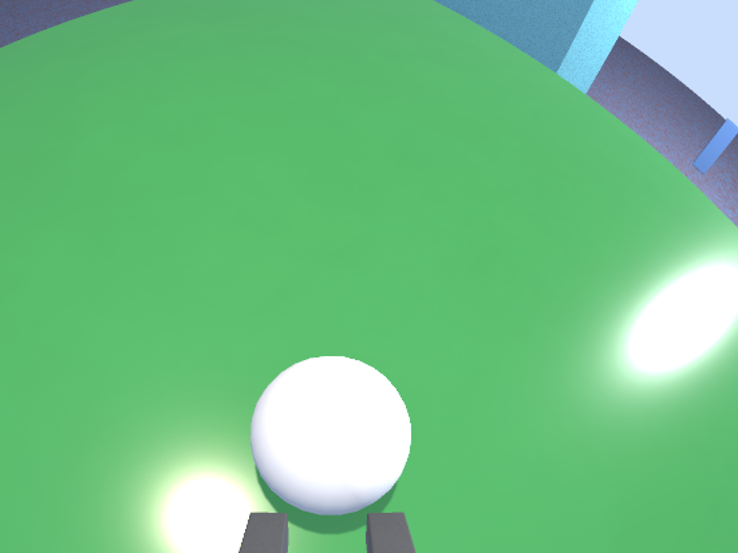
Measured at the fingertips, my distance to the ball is 6 centimeters.
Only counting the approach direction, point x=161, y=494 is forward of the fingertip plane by 8 centimeters.
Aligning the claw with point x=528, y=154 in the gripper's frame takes 18 centimeters right and 11 centimeters up.
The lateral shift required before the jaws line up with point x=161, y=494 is 8 centimeters left.
